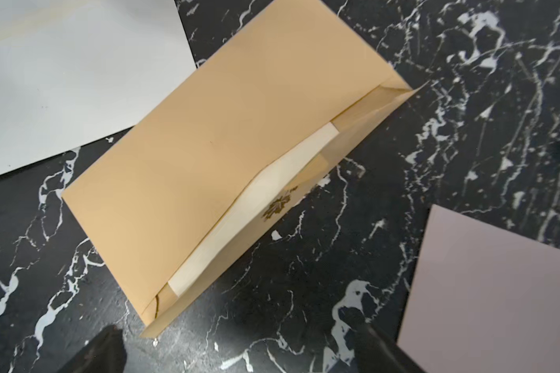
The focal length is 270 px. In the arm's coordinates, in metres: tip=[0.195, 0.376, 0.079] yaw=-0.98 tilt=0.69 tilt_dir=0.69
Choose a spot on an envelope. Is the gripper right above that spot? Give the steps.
Envelope: pixel (201, 177)
Where the gripper would land: (251, 300)
Error right in the image ≈ -0.033 m
Error up in the image ≈ 0.070 m
Image right, in the arm's axes = (cos(yaw), sin(yaw)) = (cos(-0.98), sin(-0.98)) = (0.557, -0.830)
Image up, in the arm's axes = (-sin(yaw), cos(yaw)) = (0.830, 0.557)
Move = error right · image right + error up · image up = -0.033 · (0.557, -0.830) + 0.070 · (0.830, 0.557) = (0.040, 0.066) m
Goal = tip + move = (0.195, 0.376) + (0.040, 0.066) = (0.235, 0.442) m
Distance to move = √(0.040² + 0.066²) = 0.077 m
Lined up (within 0.02 m)? 0.077 ≥ 0.02, so no
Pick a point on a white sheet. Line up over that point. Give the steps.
White sheet: pixel (42, 49)
Where the gripper would land: (251, 300)
Error right in the image ≈ -0.157 m
Error up in the image ≈ 0.163 m
Image right, in the arm's axes = (cos(yaw), sin(yaw)) = (cos(-0.98), sin(-0.98)) = (0.557, -0.830)
Image up, in the arm's axes = (-sin(yaw), cos(yaw)) = (0.830, 0.557)
Move = error right · image right + error up · image up = -0.157 · (0.557, -0.830) + 0.163 · (0.830, 0.557) = (0.048, 0.221) m
Goal = tip + move = (0.195, 0.376) + (0.048, 0.221) = (0.243, 0.597) m
Distance to move = √(0.048² + 0.221²) = 0.226 m
Already lined up (within 0.02 m)? 0.226 ≥ 0.02, so no
